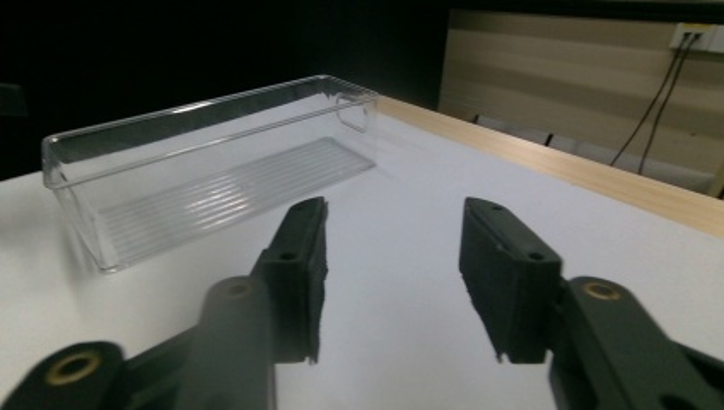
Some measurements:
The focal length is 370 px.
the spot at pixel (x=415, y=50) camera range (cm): 123.8
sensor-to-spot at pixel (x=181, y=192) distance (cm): 26.6
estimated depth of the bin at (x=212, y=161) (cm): 26.9
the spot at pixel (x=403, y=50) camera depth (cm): 120.1
